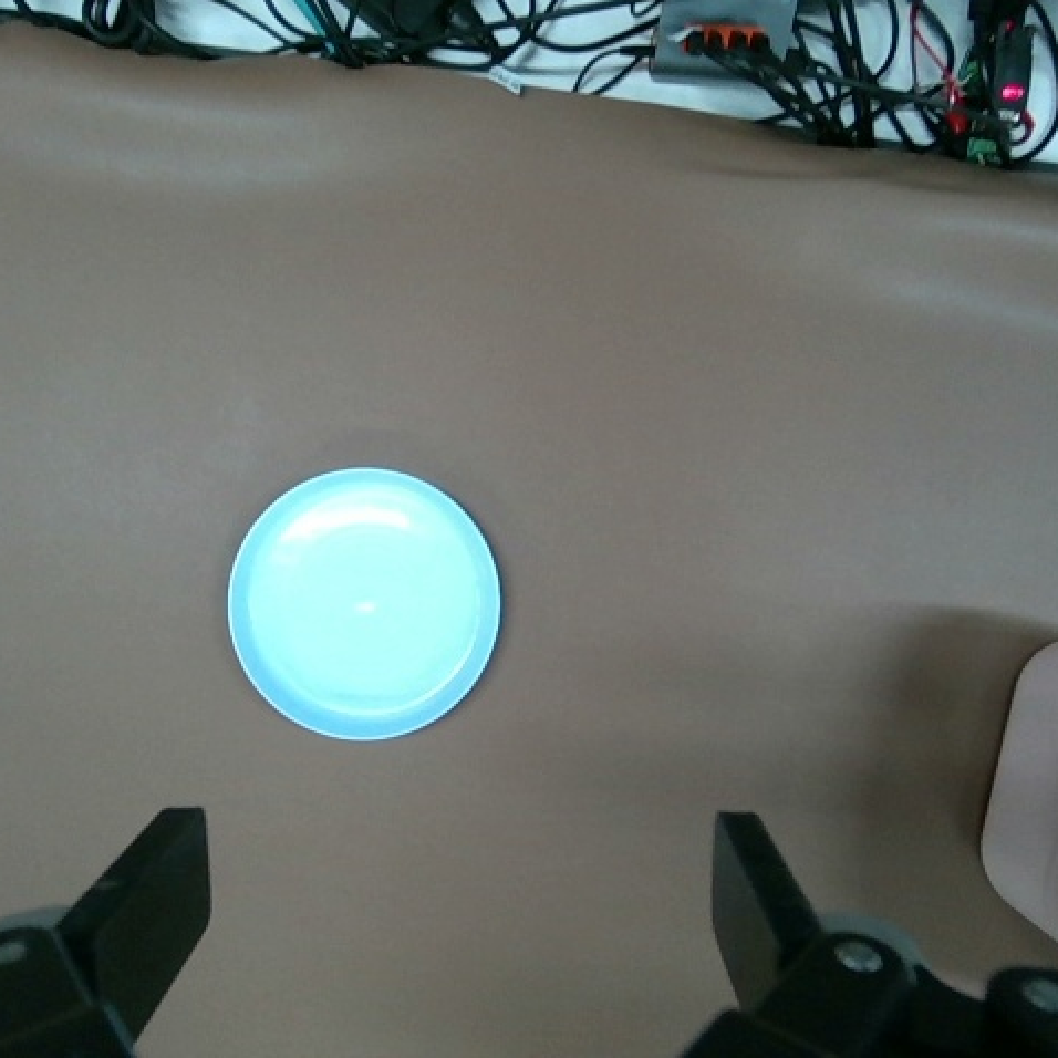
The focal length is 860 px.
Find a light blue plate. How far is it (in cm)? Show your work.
Position in the image: (366, 592)
Opposite edges: (229, 604), (499, 604)
Size in the image = 499 - 229 = 270 px
Real size ≈ 18.4 cm
Distance from the camera = focal length × real size / size in the image = 860 × 18.4 / 270 = 58.6 cm
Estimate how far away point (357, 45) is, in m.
0.609
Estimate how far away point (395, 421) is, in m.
0.609
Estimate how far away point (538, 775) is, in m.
0.602
